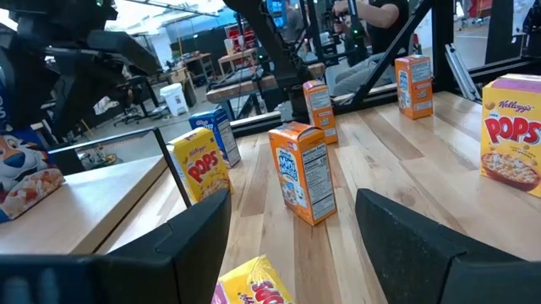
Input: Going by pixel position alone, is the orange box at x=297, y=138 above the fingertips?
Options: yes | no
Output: yes
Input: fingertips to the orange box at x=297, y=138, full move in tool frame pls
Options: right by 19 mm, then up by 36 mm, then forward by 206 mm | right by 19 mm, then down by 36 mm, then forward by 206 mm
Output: right by 19 mm, then down by 36 mm, then forward by 206 mm
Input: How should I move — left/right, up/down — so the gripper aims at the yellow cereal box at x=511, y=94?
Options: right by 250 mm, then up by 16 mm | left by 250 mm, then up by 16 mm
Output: right by 250 mm, then up by 16 mm
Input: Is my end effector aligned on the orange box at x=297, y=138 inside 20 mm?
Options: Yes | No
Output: No
